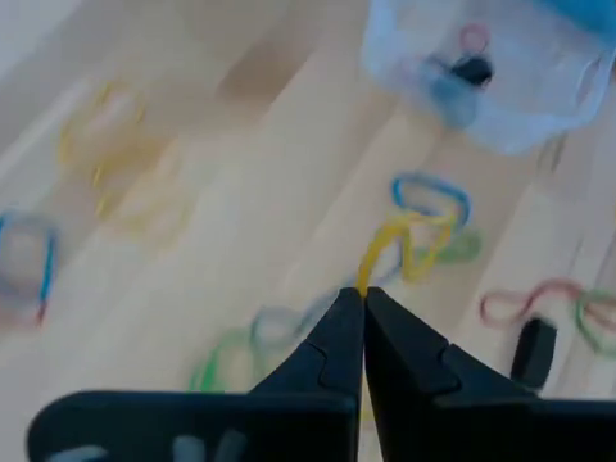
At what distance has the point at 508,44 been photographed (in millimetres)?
422

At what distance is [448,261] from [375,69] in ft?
0.62

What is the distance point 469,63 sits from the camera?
0.38 metres

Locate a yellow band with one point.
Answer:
(389, 232)

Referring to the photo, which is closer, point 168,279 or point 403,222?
point 168,279

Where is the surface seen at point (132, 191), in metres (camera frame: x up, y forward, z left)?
(0.031, 0.328, 0.138)

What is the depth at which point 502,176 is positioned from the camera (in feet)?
1.25

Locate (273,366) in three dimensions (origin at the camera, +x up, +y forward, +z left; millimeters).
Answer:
(-101, 309, 25)

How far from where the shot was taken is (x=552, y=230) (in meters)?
0.38

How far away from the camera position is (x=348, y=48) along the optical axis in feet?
1.29

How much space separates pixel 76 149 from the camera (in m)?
0.33

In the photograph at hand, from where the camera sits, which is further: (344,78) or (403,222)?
(344,78)

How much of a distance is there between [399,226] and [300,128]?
12.0 cm

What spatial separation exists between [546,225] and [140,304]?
35.3 cm

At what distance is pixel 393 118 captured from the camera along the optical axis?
0.38 m

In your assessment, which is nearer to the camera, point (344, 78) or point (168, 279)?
point (168, 279)

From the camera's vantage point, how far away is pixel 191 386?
0.976 feet

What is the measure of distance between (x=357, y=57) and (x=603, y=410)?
0.40 metres
